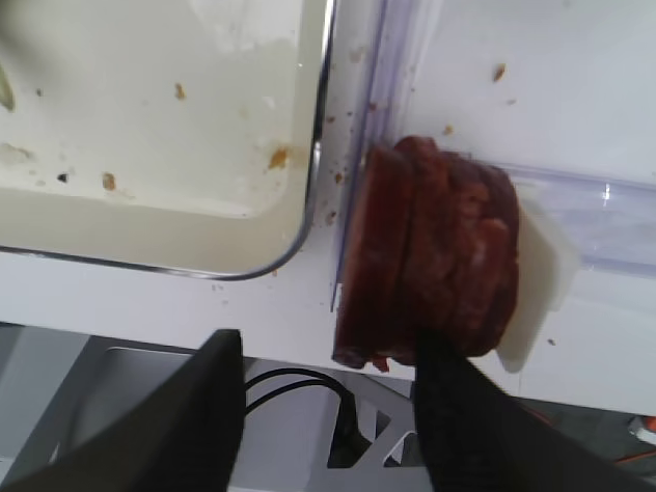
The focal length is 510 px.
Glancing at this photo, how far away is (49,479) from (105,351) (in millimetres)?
414

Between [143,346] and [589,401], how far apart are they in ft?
1.186

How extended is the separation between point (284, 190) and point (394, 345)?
3.37 inches

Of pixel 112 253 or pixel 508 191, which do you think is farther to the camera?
pixel 112 253

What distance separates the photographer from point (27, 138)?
0.570 feet

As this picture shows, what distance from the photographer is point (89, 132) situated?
6.72 inches

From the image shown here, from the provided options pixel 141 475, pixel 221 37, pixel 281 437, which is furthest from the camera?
pixel 281 437

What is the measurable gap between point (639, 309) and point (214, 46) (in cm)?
18.2

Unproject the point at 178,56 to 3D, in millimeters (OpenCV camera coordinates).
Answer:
(-46, -58, 156)

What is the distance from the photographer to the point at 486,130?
163 millimetres

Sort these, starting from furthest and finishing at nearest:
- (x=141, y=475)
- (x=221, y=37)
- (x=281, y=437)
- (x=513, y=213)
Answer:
(x=281, y=437)
(x=221, y=37)
(x=513, y=213)
(x=141, y=475)

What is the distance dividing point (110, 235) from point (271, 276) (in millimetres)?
60

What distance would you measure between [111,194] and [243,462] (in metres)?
0.132

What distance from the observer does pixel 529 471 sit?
66mm

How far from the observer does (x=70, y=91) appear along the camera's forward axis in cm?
16.4

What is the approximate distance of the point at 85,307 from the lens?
216mm

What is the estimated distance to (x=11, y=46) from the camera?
157 millimetres

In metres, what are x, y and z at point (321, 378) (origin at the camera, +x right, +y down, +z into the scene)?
(-0.005, 0.106, 0.411)

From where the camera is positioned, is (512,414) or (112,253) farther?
(112,253)

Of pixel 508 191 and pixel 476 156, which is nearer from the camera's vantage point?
pixel 508 191

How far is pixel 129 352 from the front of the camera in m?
0.454

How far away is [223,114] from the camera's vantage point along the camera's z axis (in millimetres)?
164

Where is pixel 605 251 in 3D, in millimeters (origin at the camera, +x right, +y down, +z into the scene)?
(100, 2, 183)
